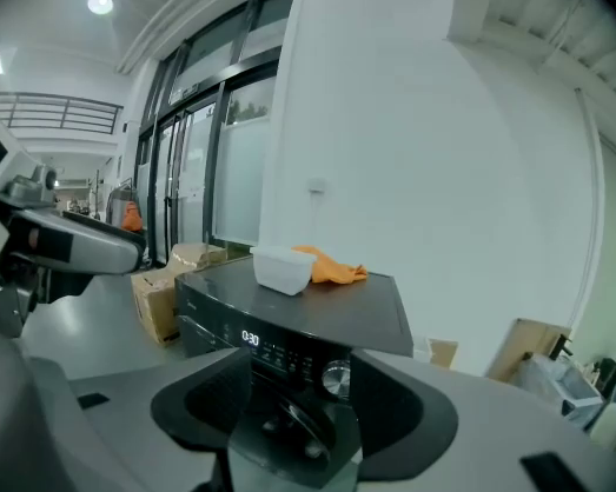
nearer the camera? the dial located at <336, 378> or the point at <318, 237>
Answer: The dial located at <336, 378>
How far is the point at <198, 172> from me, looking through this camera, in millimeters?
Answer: Approx. 1864 mm
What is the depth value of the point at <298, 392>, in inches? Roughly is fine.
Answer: Approx. 11 in
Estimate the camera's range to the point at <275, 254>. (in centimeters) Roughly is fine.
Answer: Approx. 41 cm
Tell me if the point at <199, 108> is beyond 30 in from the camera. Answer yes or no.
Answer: Yes
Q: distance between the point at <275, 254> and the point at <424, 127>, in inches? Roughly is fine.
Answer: Approx. 40 in
